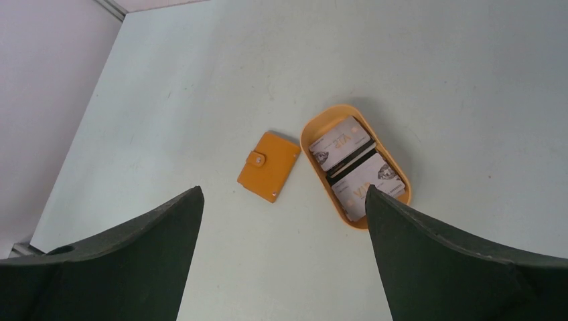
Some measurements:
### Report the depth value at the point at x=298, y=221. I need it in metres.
About 0.46 metres.

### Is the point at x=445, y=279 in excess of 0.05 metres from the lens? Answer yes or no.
Yes.

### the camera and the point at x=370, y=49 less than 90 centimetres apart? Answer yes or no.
Yes.

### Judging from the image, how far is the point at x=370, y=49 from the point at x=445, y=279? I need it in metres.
About 0.49 metres.

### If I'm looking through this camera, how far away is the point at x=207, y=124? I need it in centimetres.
About 60 centimetres.

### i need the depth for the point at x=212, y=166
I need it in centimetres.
About 56 centimetres.

